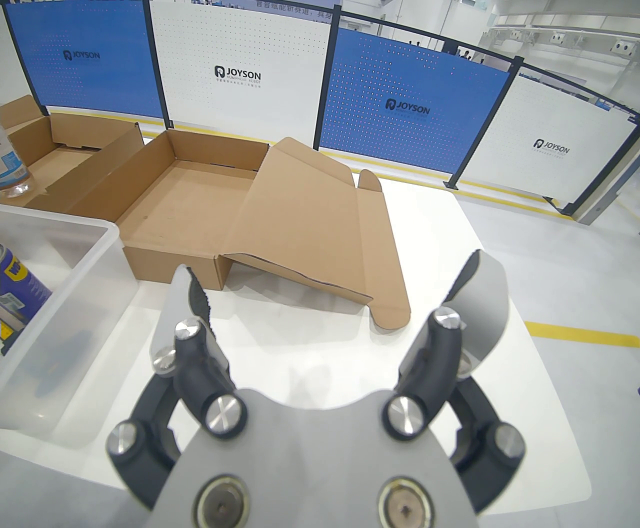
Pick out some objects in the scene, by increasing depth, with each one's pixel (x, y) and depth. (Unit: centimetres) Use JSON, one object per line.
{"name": "open cardboard box", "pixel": [205, 203], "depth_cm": 42.7}
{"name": "white partition panel", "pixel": [242, 72], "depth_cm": 196.3}
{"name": "blue partition panel", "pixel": [393, 100], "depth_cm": 201.5}
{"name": "white partition panel", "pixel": [542, 139], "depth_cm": 205.7}

